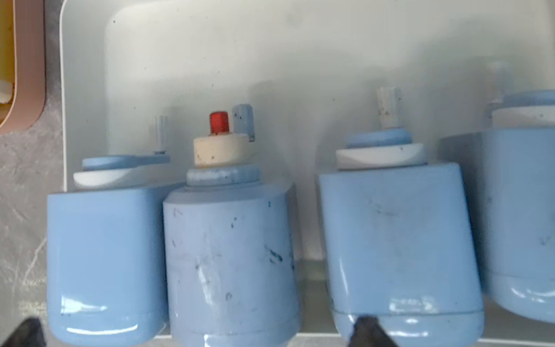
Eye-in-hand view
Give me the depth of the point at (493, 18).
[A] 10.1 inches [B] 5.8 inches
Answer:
A
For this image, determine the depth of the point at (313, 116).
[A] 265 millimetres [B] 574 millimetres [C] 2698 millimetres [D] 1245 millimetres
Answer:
A
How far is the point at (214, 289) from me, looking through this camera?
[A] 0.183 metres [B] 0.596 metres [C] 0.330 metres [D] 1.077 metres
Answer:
A
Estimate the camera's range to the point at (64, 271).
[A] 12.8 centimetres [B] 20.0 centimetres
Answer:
B
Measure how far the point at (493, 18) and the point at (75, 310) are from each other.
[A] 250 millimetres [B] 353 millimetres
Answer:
A
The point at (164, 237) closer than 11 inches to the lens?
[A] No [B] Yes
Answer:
B
